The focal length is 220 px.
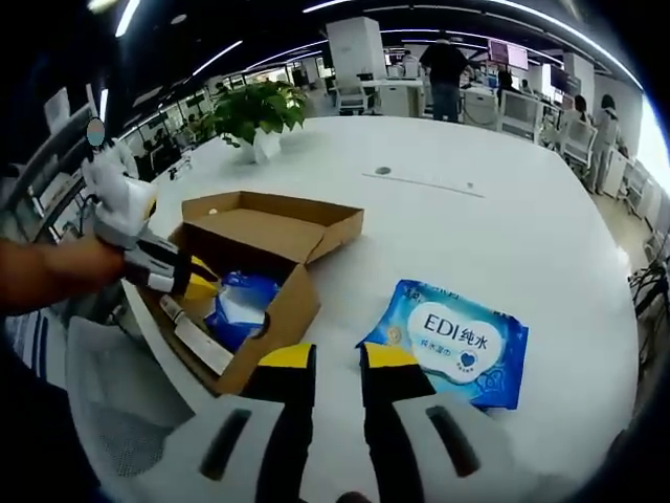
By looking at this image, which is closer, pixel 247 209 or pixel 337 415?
pixel 337 415

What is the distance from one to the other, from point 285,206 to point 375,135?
0.502 m

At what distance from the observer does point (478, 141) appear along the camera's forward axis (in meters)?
0.598

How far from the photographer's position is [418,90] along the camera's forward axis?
2418 mm

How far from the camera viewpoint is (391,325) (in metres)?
0.207

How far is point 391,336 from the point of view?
20.0cm

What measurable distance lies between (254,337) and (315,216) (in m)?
0.248

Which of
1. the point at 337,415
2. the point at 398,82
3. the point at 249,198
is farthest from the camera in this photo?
the point at 398,82

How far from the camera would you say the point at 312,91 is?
4.595 m

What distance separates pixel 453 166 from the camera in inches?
19.16

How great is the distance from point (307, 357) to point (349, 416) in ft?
0.521

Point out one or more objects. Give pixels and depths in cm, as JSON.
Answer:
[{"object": "potted plant", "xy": [257, 113], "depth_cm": 56.1}, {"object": "blue wipes pack", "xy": [450, 337], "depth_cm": 18.7}, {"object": "white desk", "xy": [471, 231], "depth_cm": 32.5}]

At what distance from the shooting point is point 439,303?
0.217 m

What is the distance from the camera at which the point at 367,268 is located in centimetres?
31.3

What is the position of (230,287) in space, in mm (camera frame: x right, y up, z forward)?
(-134, -51, 256)

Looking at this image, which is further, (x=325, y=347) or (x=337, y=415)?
(x=325, y=347)

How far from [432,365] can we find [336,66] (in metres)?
5.986

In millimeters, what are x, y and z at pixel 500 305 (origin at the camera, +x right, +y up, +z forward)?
(219, -76, 225)
